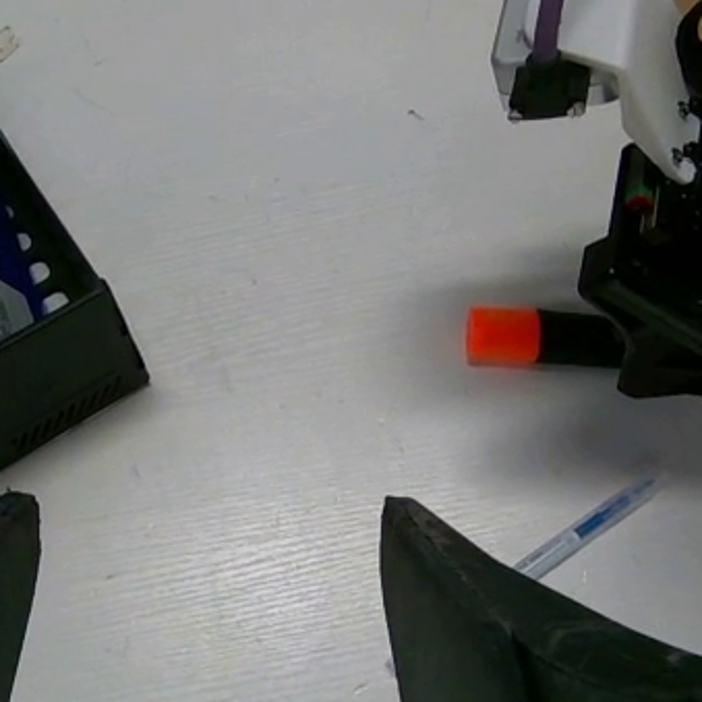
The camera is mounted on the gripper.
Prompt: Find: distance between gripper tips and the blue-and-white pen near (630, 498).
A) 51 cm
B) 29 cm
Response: B

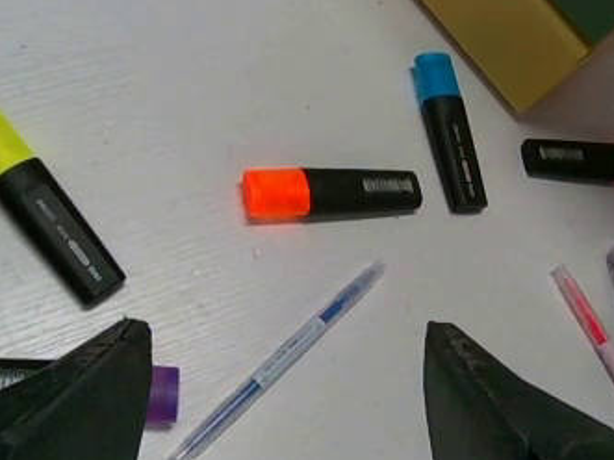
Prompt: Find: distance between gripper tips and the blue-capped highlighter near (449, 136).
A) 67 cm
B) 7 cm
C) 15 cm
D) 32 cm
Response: D

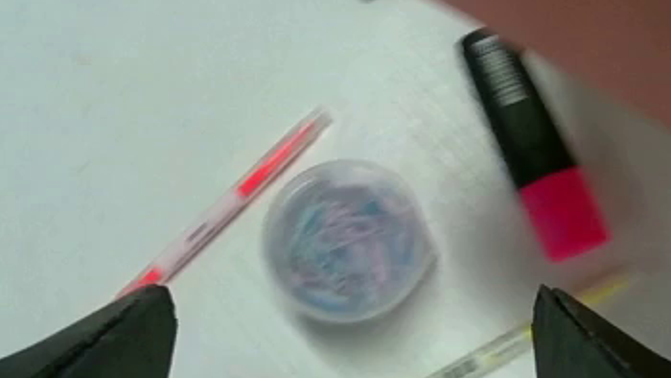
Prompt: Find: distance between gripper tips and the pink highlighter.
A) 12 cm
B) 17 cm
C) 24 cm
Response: B

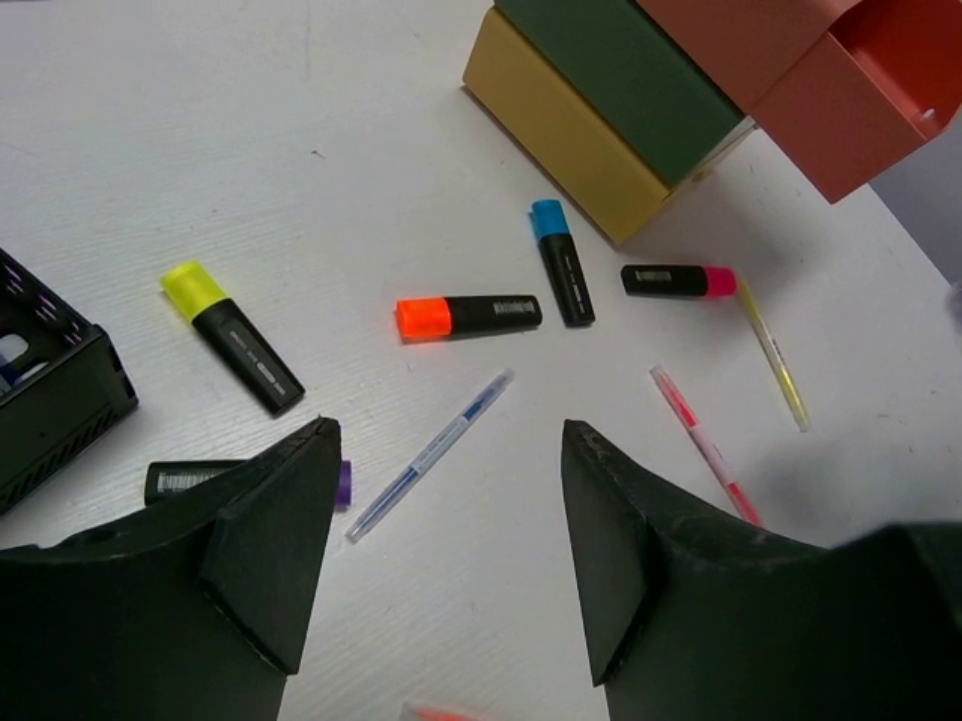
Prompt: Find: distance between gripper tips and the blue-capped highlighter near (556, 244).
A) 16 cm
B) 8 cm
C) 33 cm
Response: C

